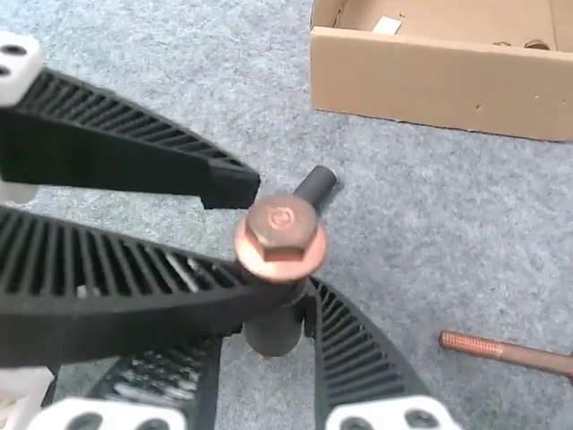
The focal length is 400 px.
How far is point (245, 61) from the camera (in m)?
0.349
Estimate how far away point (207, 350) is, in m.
0.091
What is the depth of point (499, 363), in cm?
21.2
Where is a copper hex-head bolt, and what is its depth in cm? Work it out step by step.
Position in the image: (279, 241)
Edges: (235, 245), (324, 232)
Apparent size = √((324 - 235)² + (245 - 232)²) = 90 px
Actual size ≈ 1.9 cm
Depth = focal length · actual size / apparent size = 400 · 1.9 / 90 = 8.4 cm
